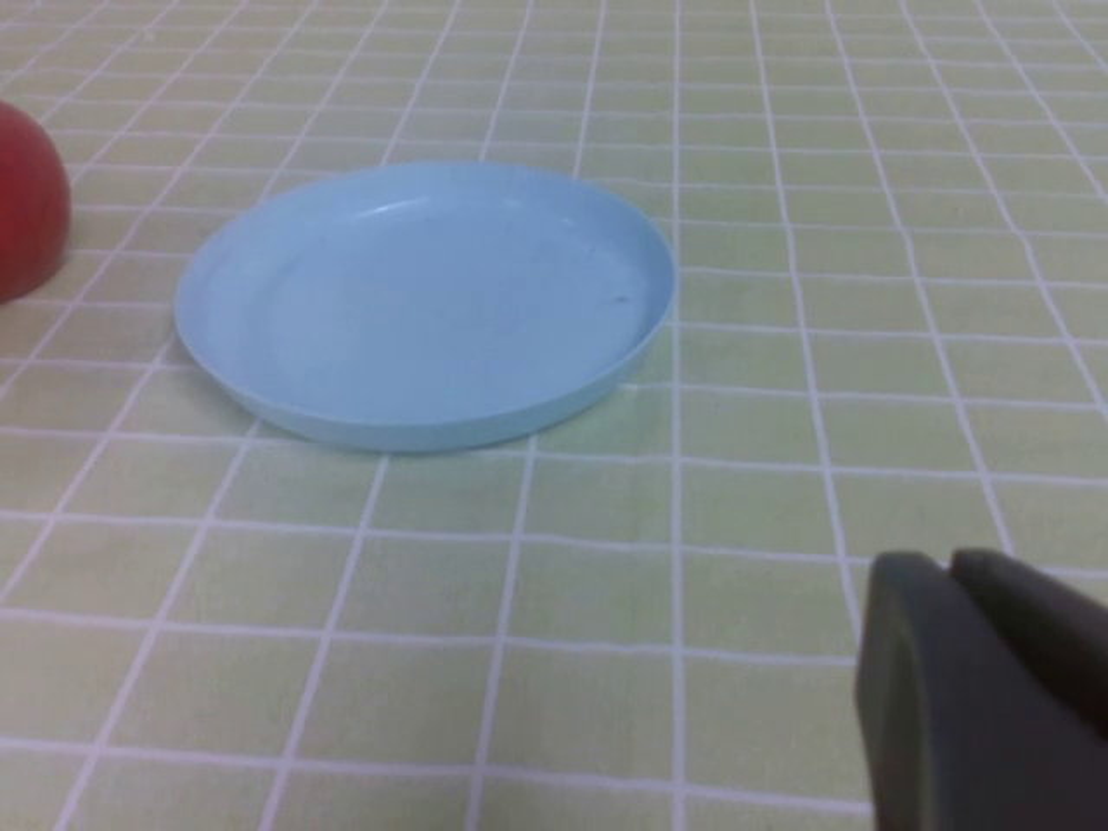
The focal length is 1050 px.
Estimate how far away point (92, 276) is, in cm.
45.4
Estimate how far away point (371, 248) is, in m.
0.464
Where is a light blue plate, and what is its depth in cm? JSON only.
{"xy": [405, 307], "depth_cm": 42.8}
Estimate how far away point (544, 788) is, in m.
0.262
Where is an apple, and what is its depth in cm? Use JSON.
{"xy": [32, 172], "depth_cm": 42.8}
